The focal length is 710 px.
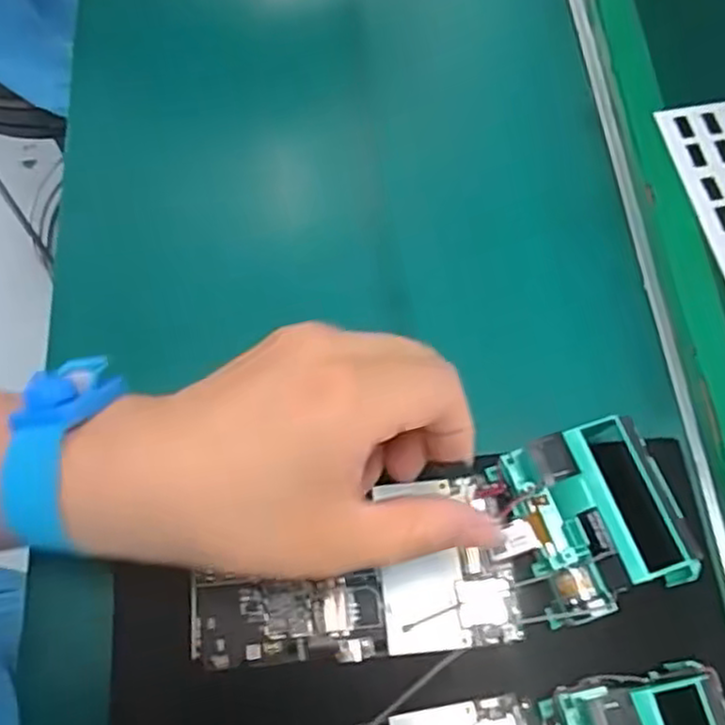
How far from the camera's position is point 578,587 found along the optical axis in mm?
262

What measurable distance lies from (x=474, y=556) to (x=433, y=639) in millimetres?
37

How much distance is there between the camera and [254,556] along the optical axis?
21.7cm

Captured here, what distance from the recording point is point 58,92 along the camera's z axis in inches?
25.29

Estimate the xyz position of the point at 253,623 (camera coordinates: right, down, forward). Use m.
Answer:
(-0.044, 0.105, 0.284)

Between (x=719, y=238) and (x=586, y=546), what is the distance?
173mm

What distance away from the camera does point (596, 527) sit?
26.9 cm

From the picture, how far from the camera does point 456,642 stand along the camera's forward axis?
0.281m

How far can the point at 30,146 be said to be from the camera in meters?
1.271

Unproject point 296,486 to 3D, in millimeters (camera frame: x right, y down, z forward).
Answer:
(-20, 37, 209)

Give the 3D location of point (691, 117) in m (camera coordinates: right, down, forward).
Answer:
(0.170, -0.127, 0.368)

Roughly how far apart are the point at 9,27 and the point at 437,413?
0.557 metres

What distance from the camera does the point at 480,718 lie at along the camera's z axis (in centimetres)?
27.0

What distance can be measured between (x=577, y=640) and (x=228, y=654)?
0.452ft

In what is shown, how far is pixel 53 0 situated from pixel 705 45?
20.47 inches

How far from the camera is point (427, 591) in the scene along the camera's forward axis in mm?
287

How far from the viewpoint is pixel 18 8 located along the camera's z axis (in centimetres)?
56.3

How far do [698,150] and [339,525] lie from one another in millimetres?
279
